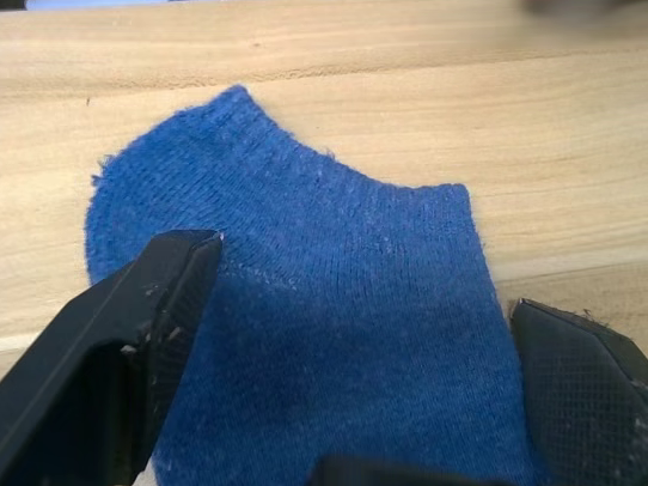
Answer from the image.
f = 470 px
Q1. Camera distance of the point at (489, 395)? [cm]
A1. 9.5 centimetres

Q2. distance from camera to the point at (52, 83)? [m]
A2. 0.131 metres

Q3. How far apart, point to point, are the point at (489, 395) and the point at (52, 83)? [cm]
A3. 13.6 centimetres

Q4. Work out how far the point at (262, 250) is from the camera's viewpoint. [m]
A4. 0.107 metres

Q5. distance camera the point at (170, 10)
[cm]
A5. 14.2 centimetres

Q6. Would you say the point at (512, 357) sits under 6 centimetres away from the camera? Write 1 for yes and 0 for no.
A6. 0

